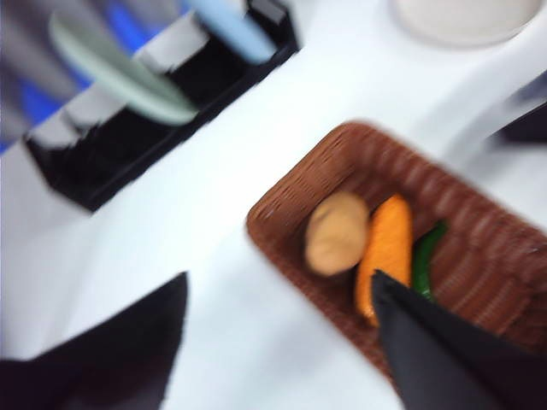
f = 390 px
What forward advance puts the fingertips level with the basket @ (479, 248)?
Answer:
Approx. 0.248 m
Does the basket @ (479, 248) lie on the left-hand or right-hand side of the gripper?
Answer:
Right
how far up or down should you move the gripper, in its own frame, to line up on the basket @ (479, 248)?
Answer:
Down by 0.111 m
